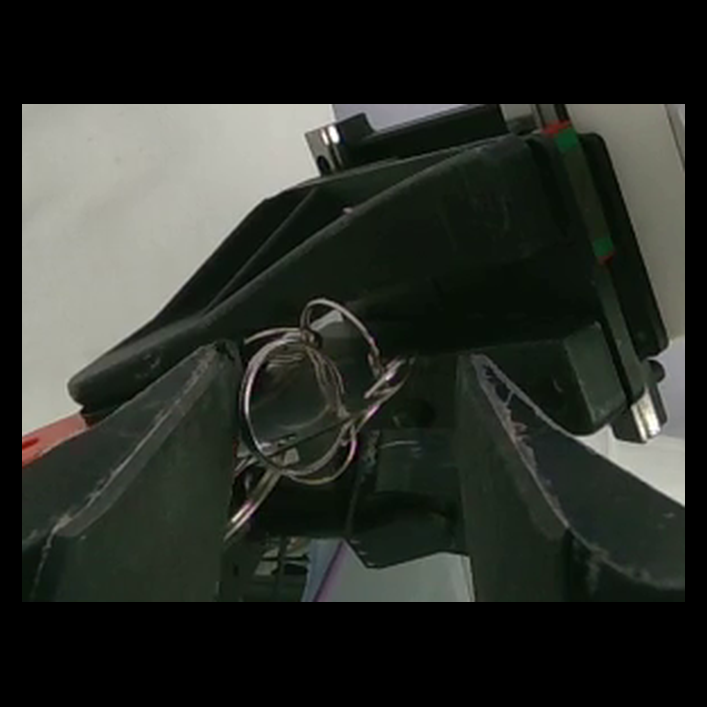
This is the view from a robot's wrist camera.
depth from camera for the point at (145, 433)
0.106m.
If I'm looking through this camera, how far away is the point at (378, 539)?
0.458m.
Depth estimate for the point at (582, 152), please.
0.173m.
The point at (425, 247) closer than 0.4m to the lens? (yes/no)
Yes.
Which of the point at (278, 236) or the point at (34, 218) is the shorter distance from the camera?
The point at (278, 236).
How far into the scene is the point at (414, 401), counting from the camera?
0.200m.
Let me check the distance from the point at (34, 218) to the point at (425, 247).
0.231m.
